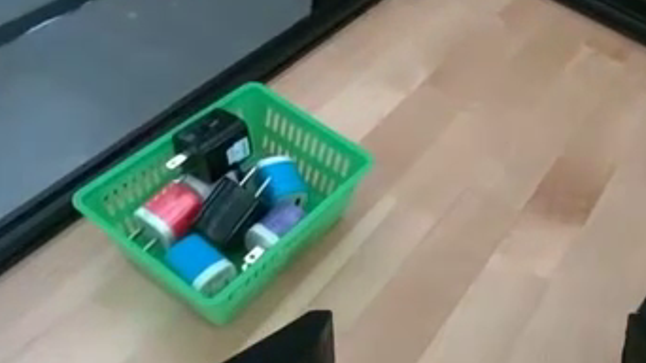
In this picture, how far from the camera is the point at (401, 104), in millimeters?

It's roughly 540 millimeters from the lens.

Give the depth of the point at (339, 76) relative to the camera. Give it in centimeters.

It's 55.7 centimeters away.

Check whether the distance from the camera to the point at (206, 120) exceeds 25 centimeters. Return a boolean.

True

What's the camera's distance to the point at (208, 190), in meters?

I'd estimate 0.416 meters.

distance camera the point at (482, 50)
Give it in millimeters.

Estimated at 605 millimeters.

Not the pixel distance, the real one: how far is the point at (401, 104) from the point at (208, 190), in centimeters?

I get 20.3 centimeters.

